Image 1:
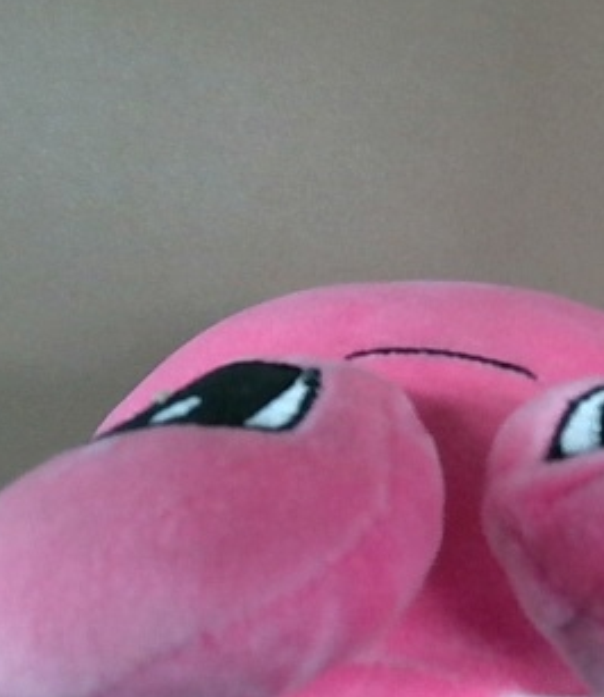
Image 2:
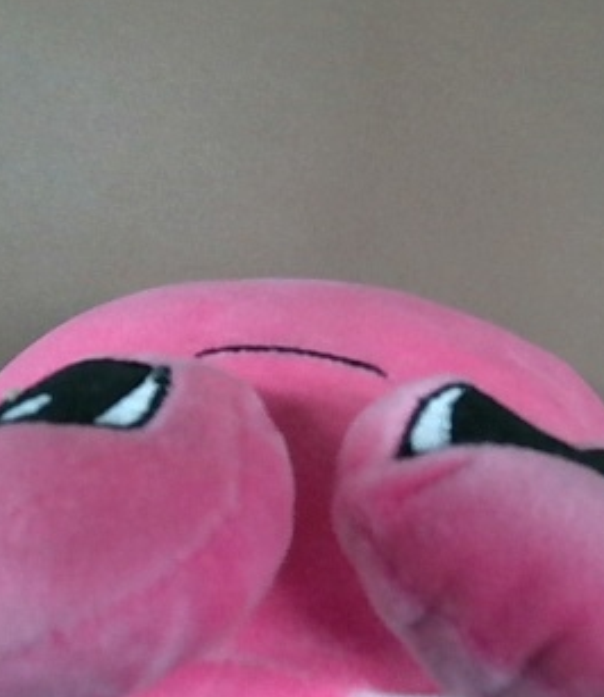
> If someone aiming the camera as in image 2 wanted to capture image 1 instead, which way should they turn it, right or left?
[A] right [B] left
B
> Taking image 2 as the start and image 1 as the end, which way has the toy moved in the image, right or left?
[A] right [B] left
A
